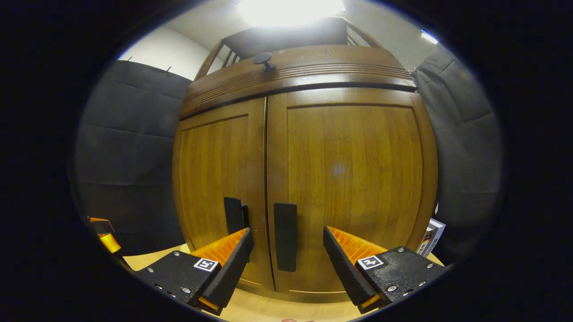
dark vertical handle pixel: column 233, row 215
pixel column 224, row 78 camera range: 9.9 inches
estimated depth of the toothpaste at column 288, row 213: no toothpaste visible
camera-to-wooden shoe cabinet at column 309, row 179 distance: 7.6 inches
